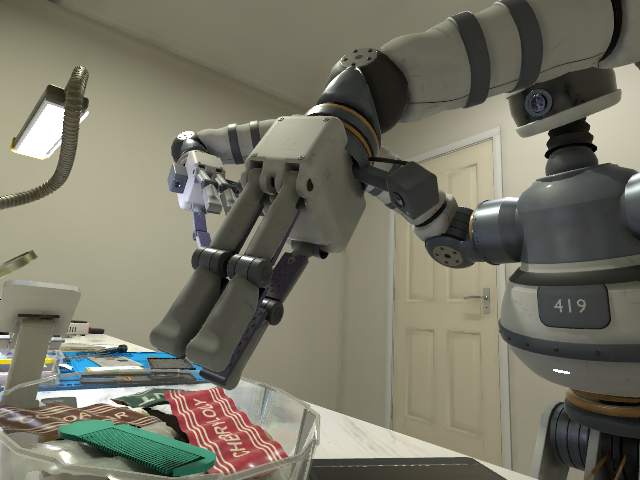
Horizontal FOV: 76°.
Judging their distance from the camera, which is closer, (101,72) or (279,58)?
(101,72)

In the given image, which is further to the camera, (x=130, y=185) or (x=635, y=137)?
(x=130, y=185)

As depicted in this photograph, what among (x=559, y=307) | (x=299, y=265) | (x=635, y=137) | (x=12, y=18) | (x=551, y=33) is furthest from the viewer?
(x=12, y=18)

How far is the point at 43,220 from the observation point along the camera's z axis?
218.2cm

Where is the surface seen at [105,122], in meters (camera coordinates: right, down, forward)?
(-1.277, -0.700, 2.428)

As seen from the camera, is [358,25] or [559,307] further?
[358,25]

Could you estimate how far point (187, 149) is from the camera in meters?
0.67

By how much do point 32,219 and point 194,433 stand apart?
7.822 feet

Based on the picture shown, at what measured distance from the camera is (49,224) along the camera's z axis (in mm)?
2196

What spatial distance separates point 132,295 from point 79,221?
50.8 centimetres

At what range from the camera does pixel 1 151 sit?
2107 mm

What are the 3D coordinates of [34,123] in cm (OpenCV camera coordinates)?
(-27.0, -11.0, 38.6)

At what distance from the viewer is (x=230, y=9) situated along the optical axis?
7.599 ft

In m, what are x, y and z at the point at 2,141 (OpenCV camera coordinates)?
(-1.647, -0.511, 2.115)

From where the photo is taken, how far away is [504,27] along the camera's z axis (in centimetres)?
29.4

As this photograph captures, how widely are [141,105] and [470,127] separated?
2106mm

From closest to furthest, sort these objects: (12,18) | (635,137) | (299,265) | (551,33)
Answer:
(299,265) < (551,33) < (635,137) < (12,18)

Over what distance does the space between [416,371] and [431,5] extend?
2197 millimetres

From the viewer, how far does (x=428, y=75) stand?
1.010ft

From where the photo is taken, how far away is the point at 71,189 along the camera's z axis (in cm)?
227.9

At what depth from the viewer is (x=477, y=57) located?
297mm

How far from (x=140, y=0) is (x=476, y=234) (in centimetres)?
242.6

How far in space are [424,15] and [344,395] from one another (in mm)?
2672
